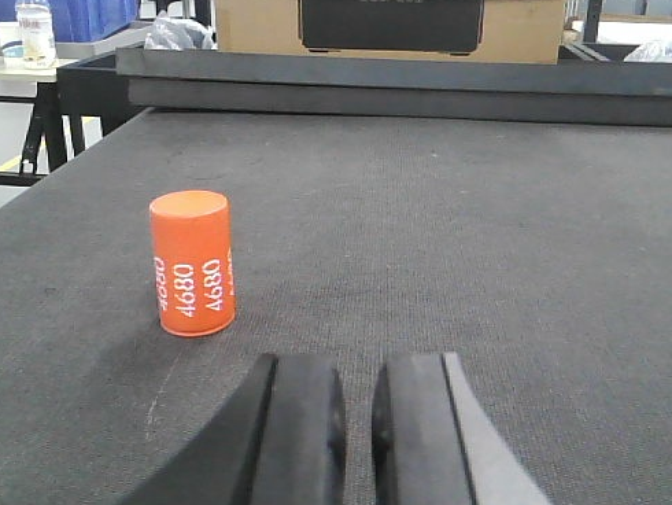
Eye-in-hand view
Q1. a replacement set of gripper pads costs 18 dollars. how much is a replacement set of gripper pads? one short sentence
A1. a replacement set costs 18 dollars.

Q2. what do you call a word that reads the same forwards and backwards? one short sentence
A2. it's called a palindrome.

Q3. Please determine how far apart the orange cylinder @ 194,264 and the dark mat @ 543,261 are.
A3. 0.27 metres.

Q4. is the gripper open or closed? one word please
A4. open

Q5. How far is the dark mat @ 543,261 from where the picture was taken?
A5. 0.52 metres.

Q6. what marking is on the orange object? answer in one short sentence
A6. it has the number 4680 printed on it repeatedly in white.

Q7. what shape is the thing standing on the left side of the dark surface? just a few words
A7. a short upright cylinder

